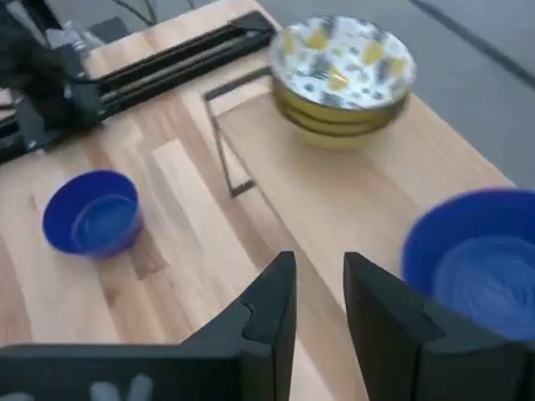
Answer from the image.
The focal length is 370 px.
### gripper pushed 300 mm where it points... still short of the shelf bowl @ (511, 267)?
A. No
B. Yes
A. No

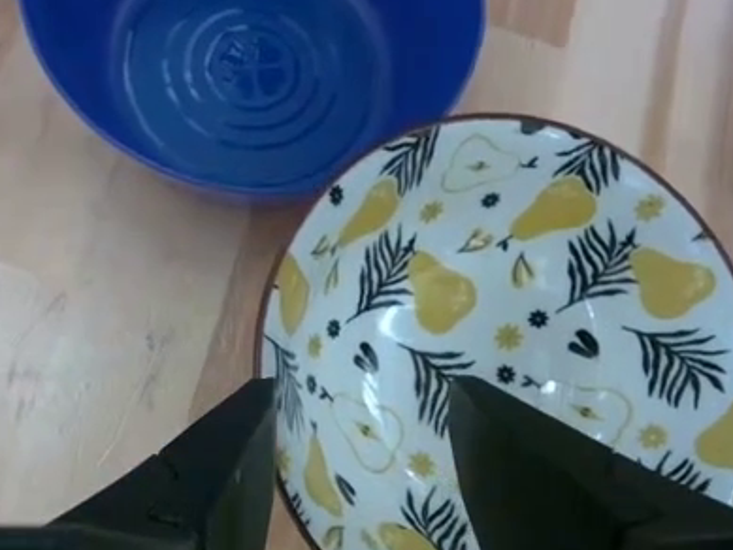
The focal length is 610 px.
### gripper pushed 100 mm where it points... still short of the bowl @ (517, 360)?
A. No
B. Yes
A. No

